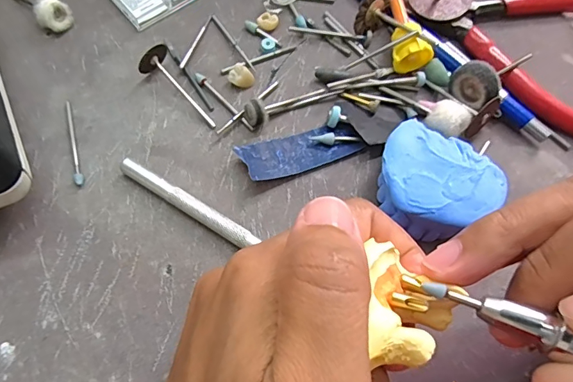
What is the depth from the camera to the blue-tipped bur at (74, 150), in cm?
20.1
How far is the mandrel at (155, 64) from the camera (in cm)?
20.7
